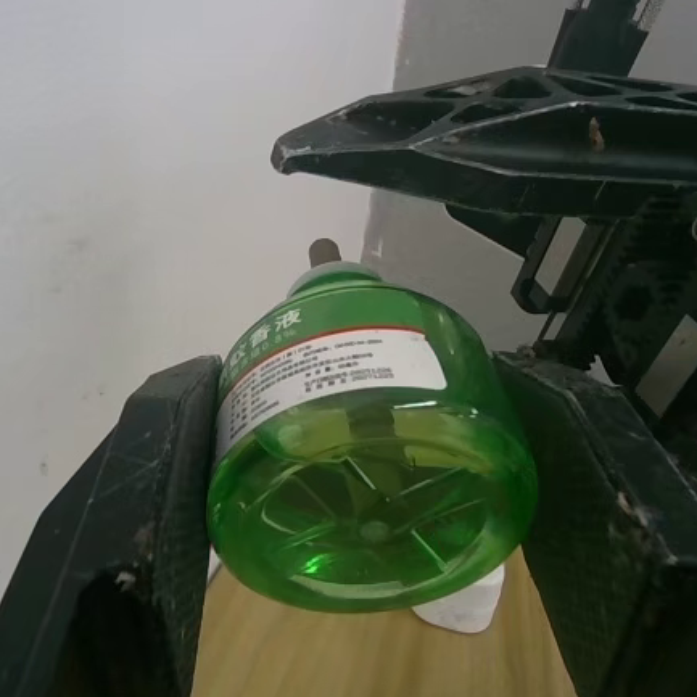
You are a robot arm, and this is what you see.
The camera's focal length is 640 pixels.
**how wide the liquid bottle is? Give it in cm. No need to be exact.**
Just about 4 cm.

**Quick one: depth of the liquid bottle? Give it in cm. No need to be exact.**
7 cm or so.

